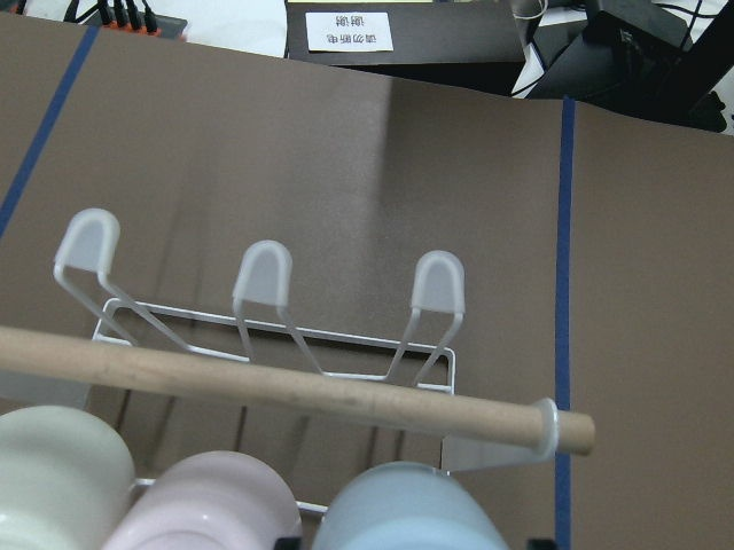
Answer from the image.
(1) depth of the spot at pixel 125,487
Solution: approx. 22.4 cm
(2) When you look at this photo, can you tell me which of the two, the spot at pixel 28,221 or the spot at pixel 284,397, is positioned farther away from the camera that took it?
Solution: the spot at pixel 28,221
(3) camera to the spot at pixel 360,504 longer than camera to the spot at pixel 678,64? (Y/N)
Solution: N
